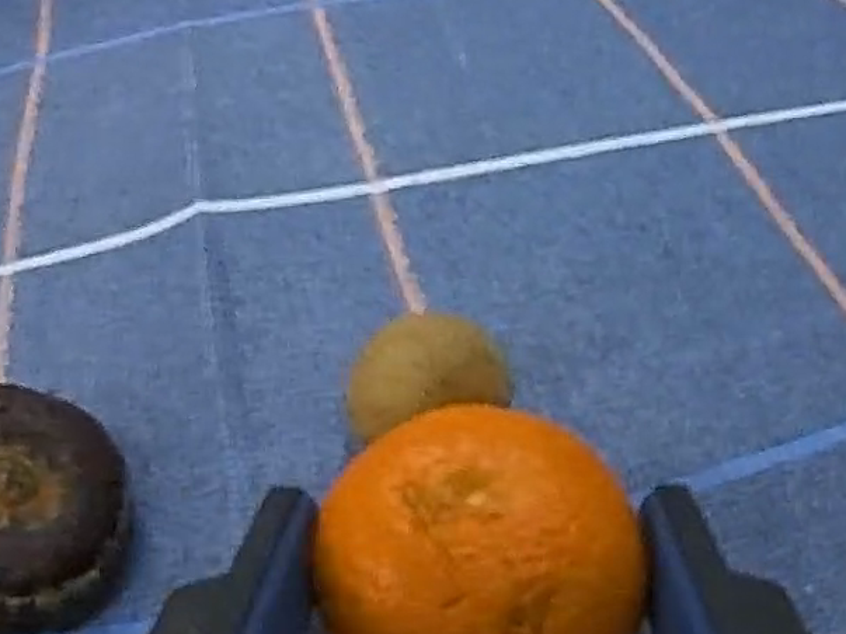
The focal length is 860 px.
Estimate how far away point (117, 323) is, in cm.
16.5
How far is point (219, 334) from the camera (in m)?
0.164
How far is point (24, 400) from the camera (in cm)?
12.6
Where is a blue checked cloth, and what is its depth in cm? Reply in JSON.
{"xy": [122, 89], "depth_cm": 22.2}
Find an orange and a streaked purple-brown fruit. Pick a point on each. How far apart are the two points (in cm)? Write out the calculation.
Orange: pixel (481, 570), depth ≈ 9.8 cm
Streaked purple-brown fruit: pixel (21, 519), depth ≈ 11.3 cm
Gap in the image plane ≈ 6.9 cm
Depth gap = 11.3 − 9.8 = 1.5 cm
Distance = √(gap in the image plane² + depth gap²) = √(6.9² + 1.5²) = 7.1 cm
